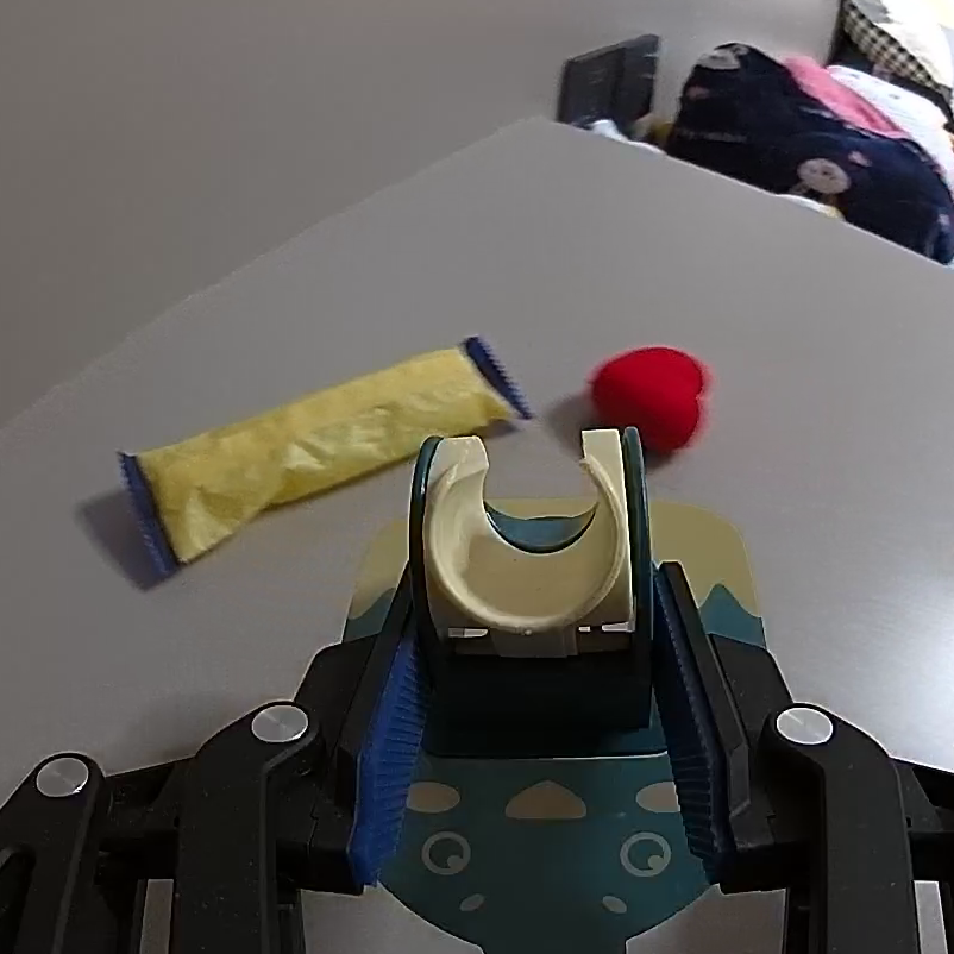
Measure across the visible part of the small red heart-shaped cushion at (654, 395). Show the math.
Actual size ≈ 4.3 cm
Opposite edges: (610, 359), (697, 431)
Size in pixels = sqrt((697 - 610)^2 + (431 - 359)^2) = 113 px
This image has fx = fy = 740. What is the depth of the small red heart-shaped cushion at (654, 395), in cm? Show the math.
Depth = focal length * actual size / size in pixels = 740 * 4.3 / 113 = 28.2 cm
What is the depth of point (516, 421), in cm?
28.2
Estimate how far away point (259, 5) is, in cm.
27.3
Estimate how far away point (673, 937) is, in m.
0.15
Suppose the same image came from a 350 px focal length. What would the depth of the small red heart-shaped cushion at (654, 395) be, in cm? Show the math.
Depth = focal length * actual size / size in pixels = 350 * 4.3 / 113 = 13.3 cm
